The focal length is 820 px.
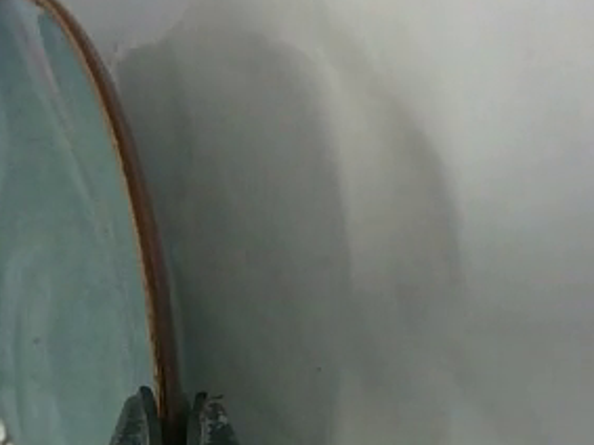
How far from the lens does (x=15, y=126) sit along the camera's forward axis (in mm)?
222

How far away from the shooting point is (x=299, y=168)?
7.01 inches

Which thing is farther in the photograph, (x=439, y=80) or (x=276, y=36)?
(x=276, y=36)

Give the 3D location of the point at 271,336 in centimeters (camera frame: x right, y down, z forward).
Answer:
(-0.6, 2.6, 18.3)

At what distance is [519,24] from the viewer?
14.4cm

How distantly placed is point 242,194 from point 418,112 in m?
0.050

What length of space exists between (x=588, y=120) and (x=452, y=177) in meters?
0.026

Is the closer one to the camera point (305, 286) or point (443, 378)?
point (443, 378)

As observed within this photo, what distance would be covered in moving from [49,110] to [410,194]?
0.329 feet

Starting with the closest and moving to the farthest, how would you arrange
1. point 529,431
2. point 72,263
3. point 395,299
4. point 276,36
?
1. point 529,431
2. point 395,299
3. point 276,36
4. point 72,263

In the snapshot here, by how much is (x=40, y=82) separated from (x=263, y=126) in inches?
2.50

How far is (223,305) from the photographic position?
195 mm

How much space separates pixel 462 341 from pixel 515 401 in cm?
1.4

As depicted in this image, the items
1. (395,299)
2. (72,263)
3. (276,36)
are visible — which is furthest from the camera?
(72,263)

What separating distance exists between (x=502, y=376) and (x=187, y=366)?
0.087 metres

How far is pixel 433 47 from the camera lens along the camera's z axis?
15.6cm

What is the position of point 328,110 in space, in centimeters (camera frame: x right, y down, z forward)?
(0.6, -2.3, 17.3)

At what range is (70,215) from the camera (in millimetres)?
208

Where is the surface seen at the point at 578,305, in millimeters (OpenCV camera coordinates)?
(44, 13, 135)

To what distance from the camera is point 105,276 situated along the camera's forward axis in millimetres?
196

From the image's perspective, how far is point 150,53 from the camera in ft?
0.710

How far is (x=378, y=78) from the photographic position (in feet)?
0.537

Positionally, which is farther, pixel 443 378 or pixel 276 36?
pixel 276 36
